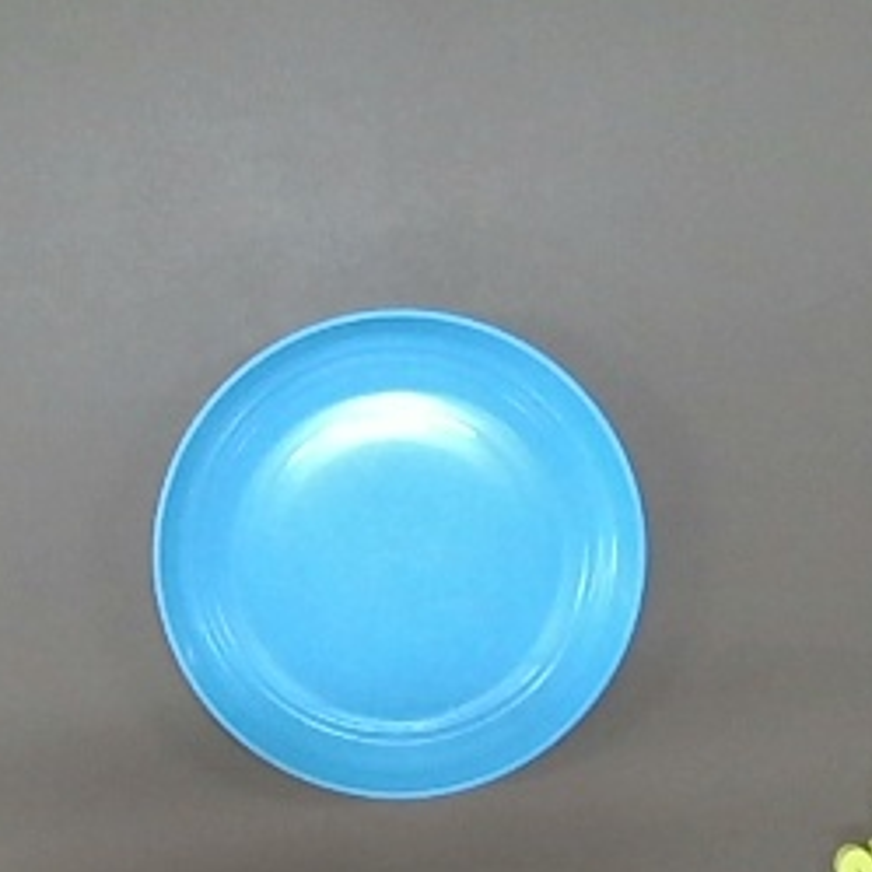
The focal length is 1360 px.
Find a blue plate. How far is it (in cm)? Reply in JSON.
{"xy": [400, 527], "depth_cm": 56.2}
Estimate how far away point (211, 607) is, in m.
0.56
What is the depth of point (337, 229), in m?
0.56
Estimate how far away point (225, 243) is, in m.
0.56
